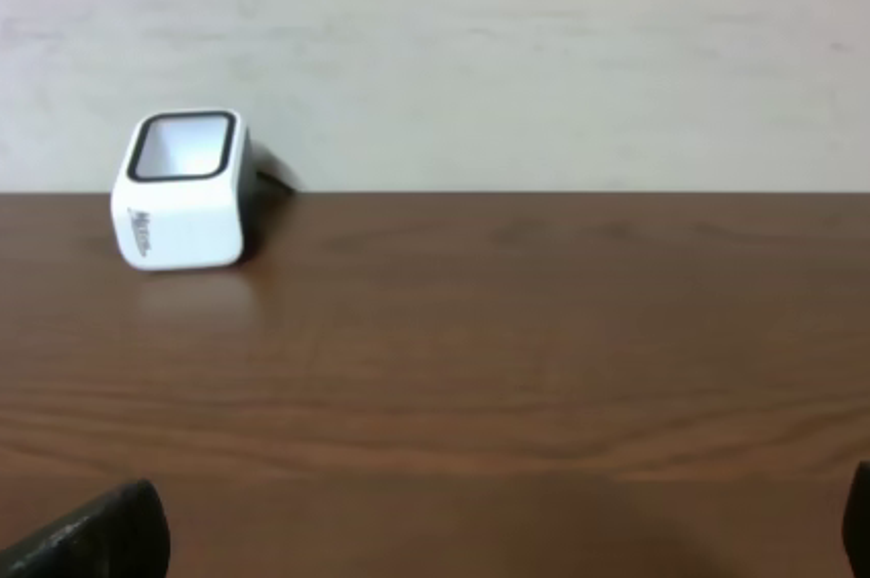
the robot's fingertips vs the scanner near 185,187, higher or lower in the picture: lower
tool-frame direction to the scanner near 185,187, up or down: down
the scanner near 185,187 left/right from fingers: 0.217 m to the left
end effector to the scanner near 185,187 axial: 0.379 m
